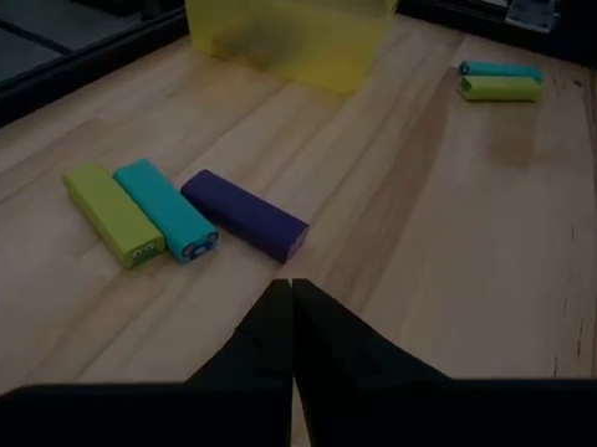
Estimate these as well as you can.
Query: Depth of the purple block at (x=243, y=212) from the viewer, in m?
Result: It's 0.229 m away.
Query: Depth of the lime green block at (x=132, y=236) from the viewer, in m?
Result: It's 0.210 m away.
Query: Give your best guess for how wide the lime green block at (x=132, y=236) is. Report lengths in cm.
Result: About 2.5 cm, judging by the image.
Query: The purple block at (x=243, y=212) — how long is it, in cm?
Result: 7.8 cm.
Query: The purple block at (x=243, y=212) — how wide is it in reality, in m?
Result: roughly 0.025 m
